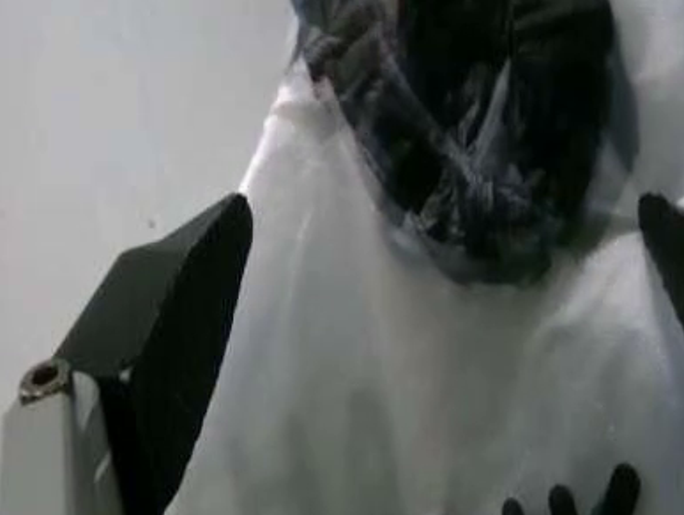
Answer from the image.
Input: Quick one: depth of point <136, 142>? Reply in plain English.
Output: The estimated depth of point <136, 142> from the camera is 22.1 centimeters.
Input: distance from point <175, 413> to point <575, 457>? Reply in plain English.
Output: In the real scene, point <175, 413> and point <575, 457> are separated by 8.0 centimeters, point to point.
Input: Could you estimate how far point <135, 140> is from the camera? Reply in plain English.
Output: The estimated depth of point <135, 140> from the camera is 22.1 centimeters.
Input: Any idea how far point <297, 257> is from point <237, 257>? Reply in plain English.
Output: From point <297, 257> to point <237, 257> it is 3.1 centimeters.
